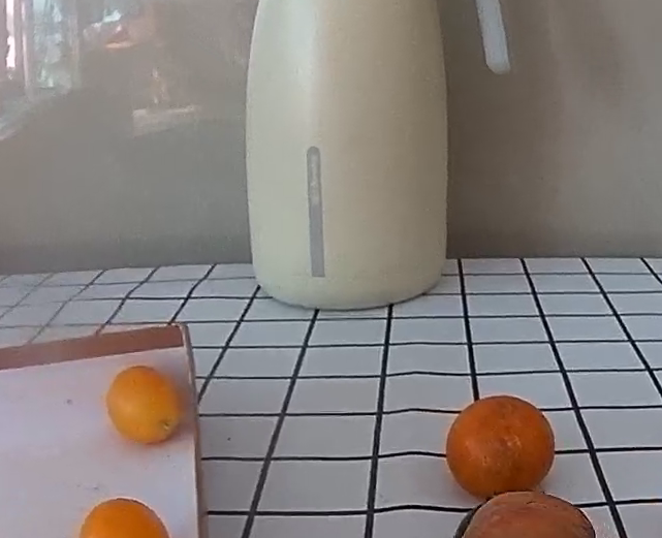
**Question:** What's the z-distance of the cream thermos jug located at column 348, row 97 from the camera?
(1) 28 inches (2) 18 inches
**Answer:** (2)

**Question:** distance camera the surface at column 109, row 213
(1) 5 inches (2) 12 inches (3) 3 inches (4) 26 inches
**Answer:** (4)

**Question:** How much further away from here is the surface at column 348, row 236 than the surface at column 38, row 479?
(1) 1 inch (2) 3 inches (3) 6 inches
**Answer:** (3)

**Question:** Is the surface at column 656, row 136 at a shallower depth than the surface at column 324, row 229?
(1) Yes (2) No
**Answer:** (2)

